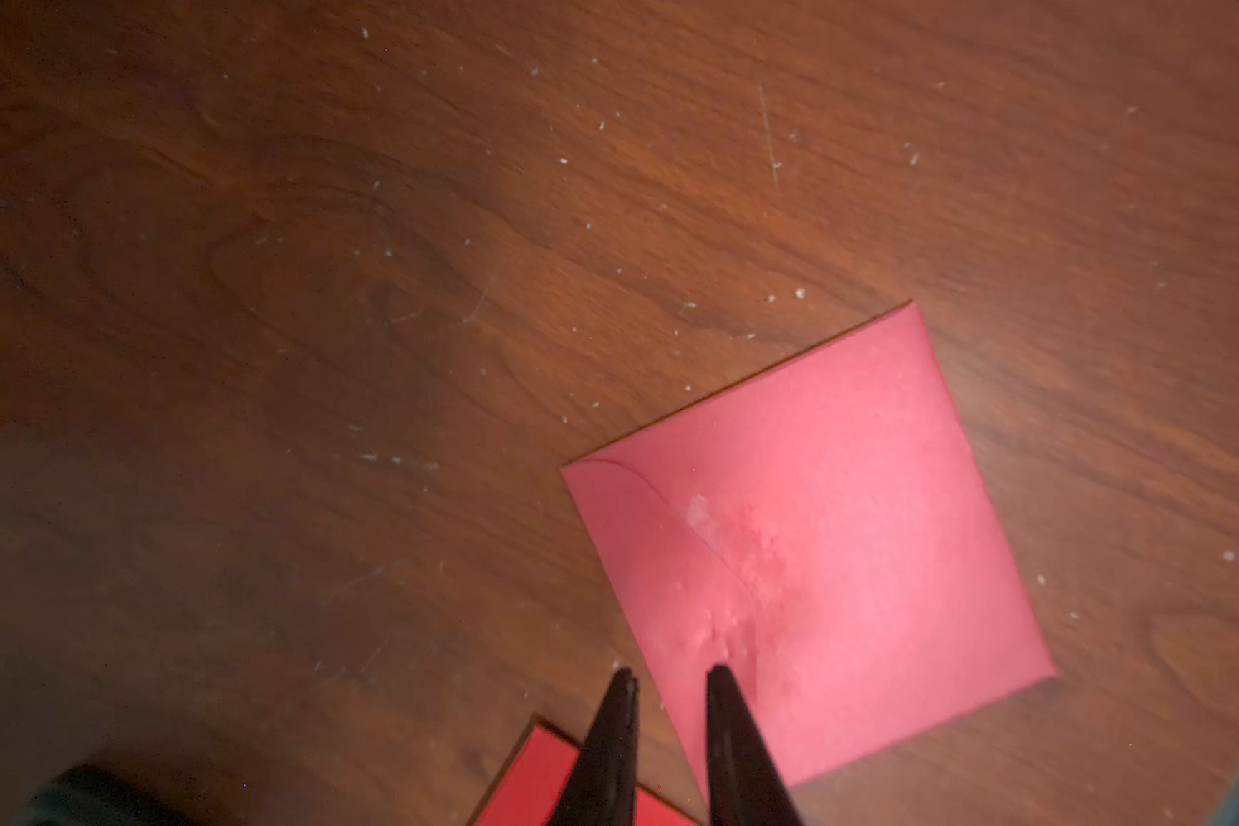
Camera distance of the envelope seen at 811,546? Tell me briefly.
The range from the camera to the envelope seen at 811,546 is 140 mm.

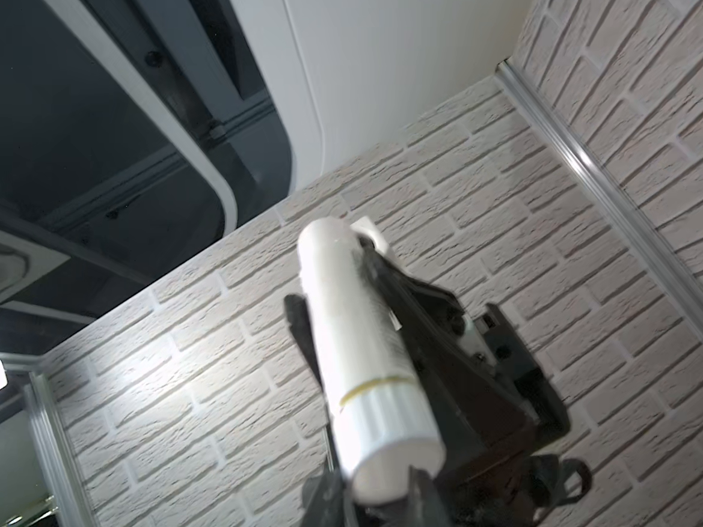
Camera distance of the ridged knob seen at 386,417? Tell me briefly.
The range from the camera to the ridged knob seen at 386,417 is 91 mm.

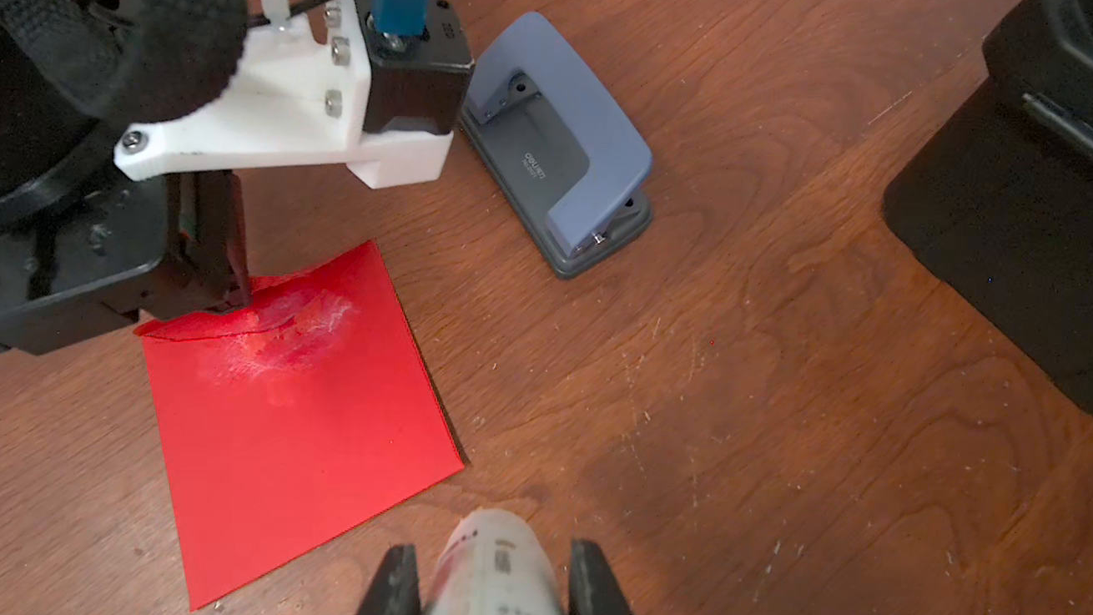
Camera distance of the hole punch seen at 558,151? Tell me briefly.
The range from the camera to the hole punch seen at 558,151 is 275 mm.

